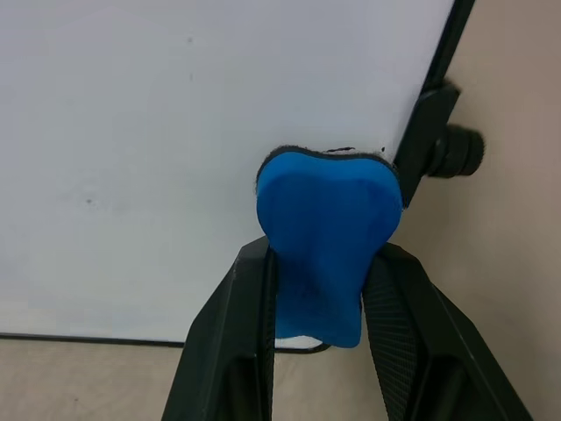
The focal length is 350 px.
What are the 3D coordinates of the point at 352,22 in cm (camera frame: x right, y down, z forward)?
(1.6, -3.9, 7.2)

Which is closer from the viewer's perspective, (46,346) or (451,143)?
(451,143)

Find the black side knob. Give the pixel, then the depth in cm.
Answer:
(455, 151), 10.1 cm

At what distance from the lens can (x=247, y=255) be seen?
0.08m

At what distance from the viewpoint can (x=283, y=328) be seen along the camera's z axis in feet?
0.33

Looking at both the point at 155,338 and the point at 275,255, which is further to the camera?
the point at 155,338

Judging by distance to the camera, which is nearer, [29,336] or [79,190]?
[79,190]

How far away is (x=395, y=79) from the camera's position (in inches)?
3.13

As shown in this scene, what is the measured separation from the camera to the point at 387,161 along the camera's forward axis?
3.49 inches

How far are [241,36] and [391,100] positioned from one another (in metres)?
0.04

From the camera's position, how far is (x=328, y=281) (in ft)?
0.28

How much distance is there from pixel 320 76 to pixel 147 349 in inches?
5.17

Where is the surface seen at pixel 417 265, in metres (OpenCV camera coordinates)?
(0.031, 0.012, 0.076)

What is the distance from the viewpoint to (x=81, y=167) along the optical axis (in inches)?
3.60

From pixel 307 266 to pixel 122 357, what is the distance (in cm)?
10.7

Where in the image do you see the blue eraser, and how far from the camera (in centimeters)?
(326, 241), 8.1 centimeters

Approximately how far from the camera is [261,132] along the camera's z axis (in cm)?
8.6

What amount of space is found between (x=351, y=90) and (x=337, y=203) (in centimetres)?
2.6

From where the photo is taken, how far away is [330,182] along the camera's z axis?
0.08 meters
